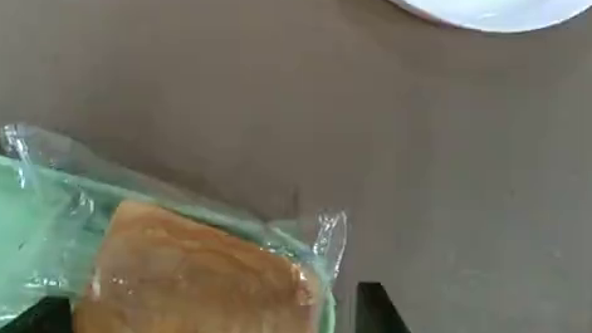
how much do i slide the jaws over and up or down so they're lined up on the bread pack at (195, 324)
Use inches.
0.2 inches left; 0.1 inches down
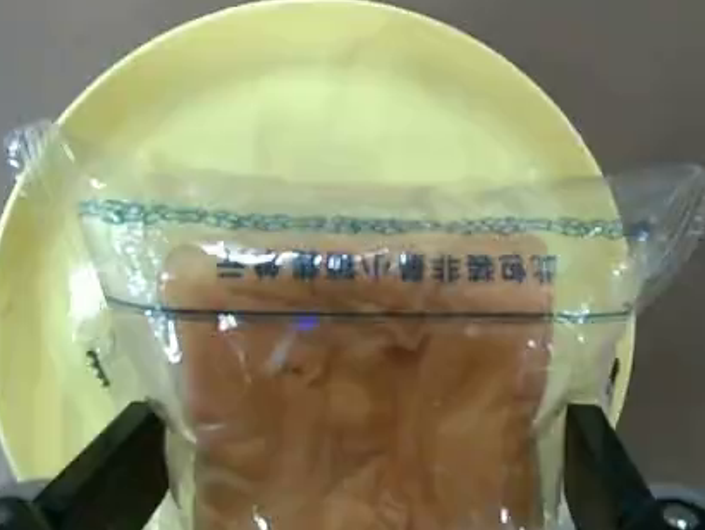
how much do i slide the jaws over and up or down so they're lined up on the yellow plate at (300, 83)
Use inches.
1.0 inches left; 3.1 inches up
